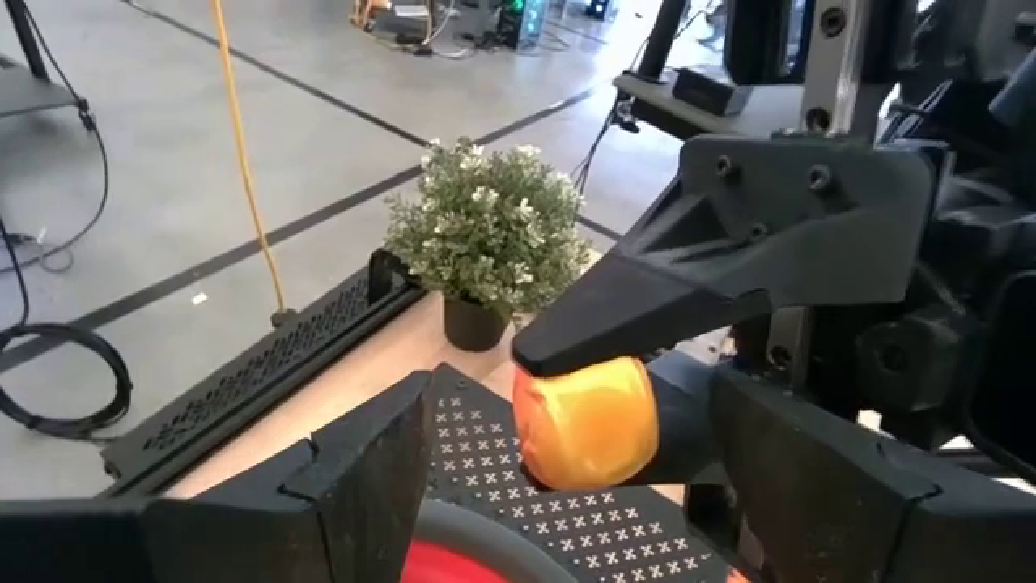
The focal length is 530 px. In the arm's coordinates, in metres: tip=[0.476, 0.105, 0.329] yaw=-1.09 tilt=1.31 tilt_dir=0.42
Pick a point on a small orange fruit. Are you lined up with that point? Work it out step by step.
Small orange fruit: at (586, 423)
Where the gripper would land if lowered straight down: (570, 388)
Gap right in the image ≈ -0.001 m
Gap up in the image ≈ -0.015 m
Image right, in the arm's axes = (cos(yaw), sin(yaw)) = (cos(-1.09), sin(-1.09)) = (0.462, -0.887)
Image up, in the arm's axes = (-sin(yaw), cos(yaw)) = (0.887, 0.462)
Move = gap right × image right + gap up × image up = -0.001 × (0.462, -0.887) + (-0.015) × (0.887, 0.462) = (-0.014, -0.006) m
Target = tip + move = (0.476, 0.105) + (-0.014, -0.006) = (0.462, 0.099) m
Distance to move = √((-0.014)² + (-0.006)²) = 0.015 m
Lined up (within 0.02 m)? 0.015 < 0.02, so yes
